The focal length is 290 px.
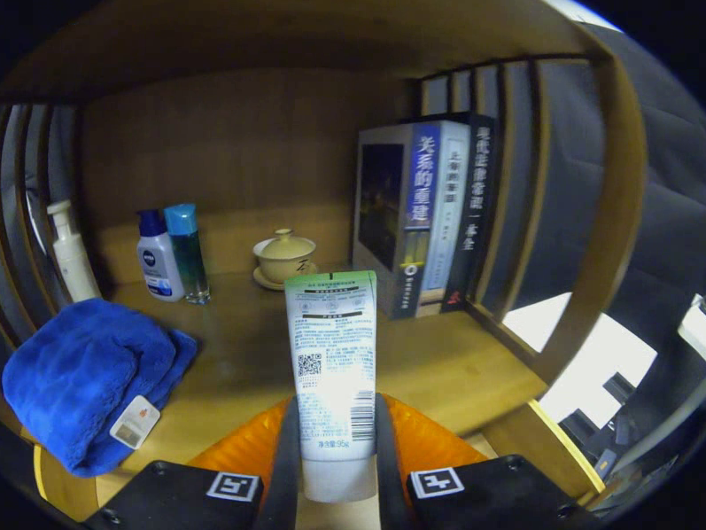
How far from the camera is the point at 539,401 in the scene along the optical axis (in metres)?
0.228

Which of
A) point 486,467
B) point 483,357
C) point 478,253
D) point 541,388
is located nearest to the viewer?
point 486,467

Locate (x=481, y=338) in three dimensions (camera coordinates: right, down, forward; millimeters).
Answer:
(157, 98, 317)

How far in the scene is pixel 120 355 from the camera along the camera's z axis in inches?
6.07

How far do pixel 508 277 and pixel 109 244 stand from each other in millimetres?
611

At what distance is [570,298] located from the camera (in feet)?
0.708

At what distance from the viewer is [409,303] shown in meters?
0.345

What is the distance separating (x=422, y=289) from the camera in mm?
339

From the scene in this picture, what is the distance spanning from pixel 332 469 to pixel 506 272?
11.74 inches

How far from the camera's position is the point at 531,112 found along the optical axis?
0.224 meters

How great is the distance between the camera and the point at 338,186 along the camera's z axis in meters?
0.463

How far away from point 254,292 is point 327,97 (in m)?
0.368

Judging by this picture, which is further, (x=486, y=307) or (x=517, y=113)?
(x=486, y=307)

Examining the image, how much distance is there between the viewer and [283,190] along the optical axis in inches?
17.29

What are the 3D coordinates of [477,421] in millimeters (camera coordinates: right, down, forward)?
(112, 152, 200)

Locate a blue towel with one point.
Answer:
(87,379)

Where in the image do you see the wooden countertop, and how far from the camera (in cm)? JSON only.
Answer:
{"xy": [437, 366], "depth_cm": 27.3}

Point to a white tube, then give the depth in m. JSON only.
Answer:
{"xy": [332, 370], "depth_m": 0.119}

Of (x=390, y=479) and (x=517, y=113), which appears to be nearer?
(x=390, y=479)

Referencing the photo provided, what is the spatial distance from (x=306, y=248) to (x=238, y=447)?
0.337 meters
